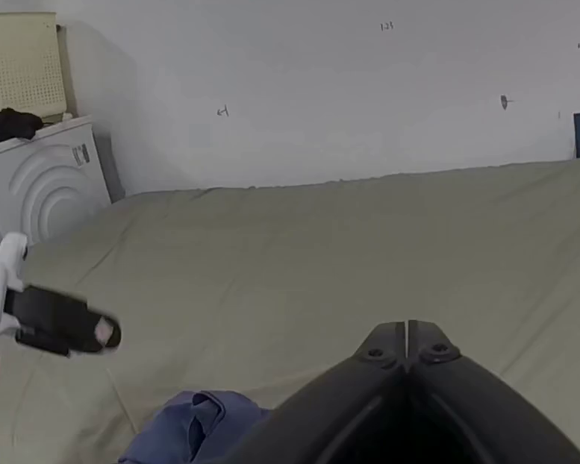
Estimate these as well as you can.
I'd like the distance from the camera to point (480, 445).
Answer:
0.06 m.
Quick one: depth of point (423, 121)?
Answer:
1.26 m.
Where along the depth axis is point (107, 166), counting from the camera?
Answer:
1.89 m.
